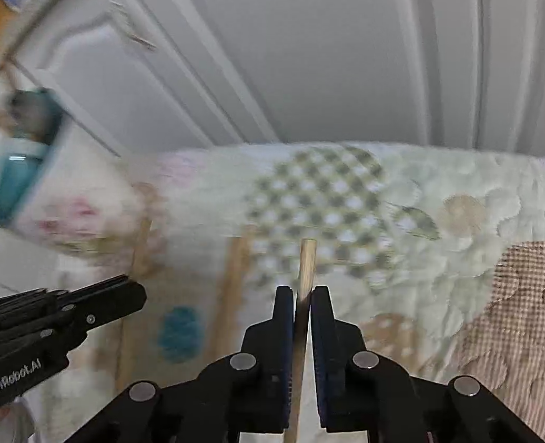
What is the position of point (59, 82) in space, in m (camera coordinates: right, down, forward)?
(-0.508, -0.319, 0.592)

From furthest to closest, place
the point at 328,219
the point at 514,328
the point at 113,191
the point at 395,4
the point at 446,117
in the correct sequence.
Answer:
the point at 446,117
the point at 395,4
the point at 113,191
the point at 328,219
the point at 514,328

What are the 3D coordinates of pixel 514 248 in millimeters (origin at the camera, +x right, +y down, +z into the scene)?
(134, 16, 143)

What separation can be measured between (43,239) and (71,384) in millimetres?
139

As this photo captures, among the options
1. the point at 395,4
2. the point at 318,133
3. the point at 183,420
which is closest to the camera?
the point at 183,420

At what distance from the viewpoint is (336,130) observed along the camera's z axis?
1.812 ft

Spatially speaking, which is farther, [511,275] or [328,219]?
[328,219]

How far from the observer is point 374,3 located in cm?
30.8

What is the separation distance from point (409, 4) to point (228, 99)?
0.354m

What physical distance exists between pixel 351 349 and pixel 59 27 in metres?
0.673

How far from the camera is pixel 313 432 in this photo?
5.87 inches

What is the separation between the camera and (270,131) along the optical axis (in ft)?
2.007

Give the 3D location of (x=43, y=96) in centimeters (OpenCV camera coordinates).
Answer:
(-18.9, -10.0, 20.2)

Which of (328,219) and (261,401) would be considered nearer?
(261,401)

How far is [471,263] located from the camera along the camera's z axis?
153mm

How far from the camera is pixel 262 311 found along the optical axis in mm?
196

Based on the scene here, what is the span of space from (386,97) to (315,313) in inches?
17.30

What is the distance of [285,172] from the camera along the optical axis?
23.6cm

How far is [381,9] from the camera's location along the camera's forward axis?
31.3 cm

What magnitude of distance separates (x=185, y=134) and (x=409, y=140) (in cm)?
47.2

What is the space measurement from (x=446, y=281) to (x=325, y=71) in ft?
1.242

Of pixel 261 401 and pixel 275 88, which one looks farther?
pixel 275 88

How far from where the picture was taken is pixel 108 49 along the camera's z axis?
47.6cm
